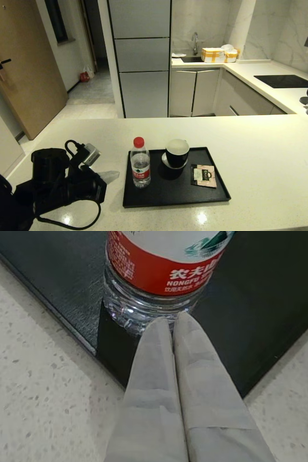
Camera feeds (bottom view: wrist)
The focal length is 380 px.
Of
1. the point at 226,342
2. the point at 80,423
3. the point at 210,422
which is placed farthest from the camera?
the point at 226,342

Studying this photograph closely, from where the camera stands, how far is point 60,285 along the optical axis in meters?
0.269

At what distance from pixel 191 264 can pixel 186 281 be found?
16 millimetres

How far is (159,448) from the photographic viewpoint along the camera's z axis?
76 mm

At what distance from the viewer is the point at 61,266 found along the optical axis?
276 mm

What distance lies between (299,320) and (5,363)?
215mm

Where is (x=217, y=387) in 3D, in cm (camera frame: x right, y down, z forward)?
(1.5, 1.0, 9.2)

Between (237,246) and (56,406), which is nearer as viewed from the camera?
(56,406)

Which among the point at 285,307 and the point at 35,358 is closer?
the point at 35,358

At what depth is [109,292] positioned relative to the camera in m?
0.232

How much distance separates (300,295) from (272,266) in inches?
1.27

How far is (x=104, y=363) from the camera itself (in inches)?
9.55

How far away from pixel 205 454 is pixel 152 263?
0.123 meters

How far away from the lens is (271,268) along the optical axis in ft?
0.986

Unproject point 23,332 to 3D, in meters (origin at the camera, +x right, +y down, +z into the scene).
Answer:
(-0.093, -0.009, 0.256)

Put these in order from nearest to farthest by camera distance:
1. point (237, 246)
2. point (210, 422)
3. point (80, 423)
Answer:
1. point (210, 422)
2. point (80, 423)
3. point (237, 246)

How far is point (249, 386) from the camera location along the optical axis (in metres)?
0.254

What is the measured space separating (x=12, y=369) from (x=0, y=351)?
16 millimetres

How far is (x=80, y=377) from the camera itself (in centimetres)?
24.8

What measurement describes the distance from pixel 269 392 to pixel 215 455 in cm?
19.8

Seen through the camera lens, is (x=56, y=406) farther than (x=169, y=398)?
Yes

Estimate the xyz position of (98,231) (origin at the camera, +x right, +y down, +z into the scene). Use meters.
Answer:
(-0.045, -0.091, 0.294)

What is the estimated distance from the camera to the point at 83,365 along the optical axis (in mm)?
252
